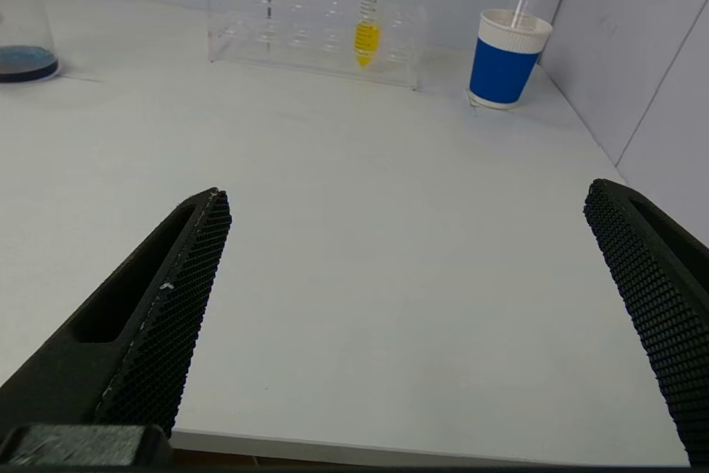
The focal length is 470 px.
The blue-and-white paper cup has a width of 0.062m.
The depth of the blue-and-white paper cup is 0.479m.
